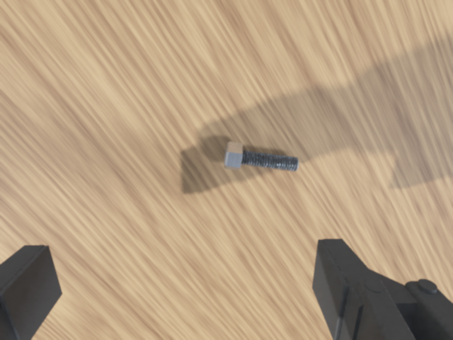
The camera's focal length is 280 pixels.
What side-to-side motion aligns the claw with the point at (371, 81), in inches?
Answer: Right: 3.4 in.
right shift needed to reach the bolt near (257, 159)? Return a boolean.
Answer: True
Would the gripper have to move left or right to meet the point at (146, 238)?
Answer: Left.
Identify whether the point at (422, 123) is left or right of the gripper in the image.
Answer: Right.
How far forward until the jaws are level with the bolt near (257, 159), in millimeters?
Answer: 42 mm.
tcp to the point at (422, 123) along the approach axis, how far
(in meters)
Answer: 0.053 m.
